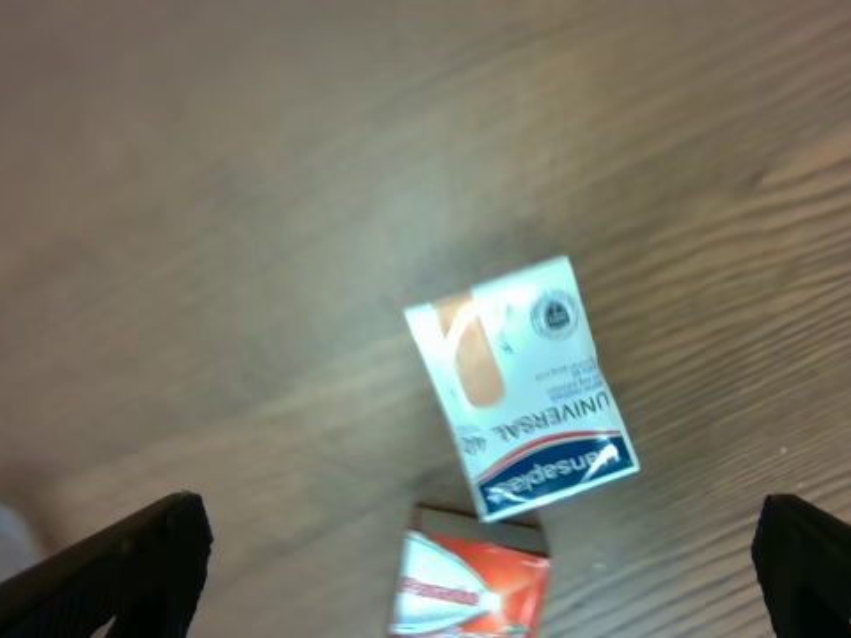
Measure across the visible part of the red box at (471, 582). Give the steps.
Actual span: about 7.0 cm
Edges: (402, 571), (543, 595)
Span in pixels = sqrt((543 - 402)^2 + (595 - 571)^2) = 143 px
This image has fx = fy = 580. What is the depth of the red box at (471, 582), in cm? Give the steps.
Distance = focal length * actual span / span in pixels = 580 * 7.0 / 143 = 28.4 cm
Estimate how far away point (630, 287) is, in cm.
30.0
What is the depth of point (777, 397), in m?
0.304
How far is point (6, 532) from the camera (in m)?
0.295
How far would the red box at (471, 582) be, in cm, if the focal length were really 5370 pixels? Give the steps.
Distance = focal length * actual span / span in pixels = 5370 * 7.0 / 143 = 262.9 cm
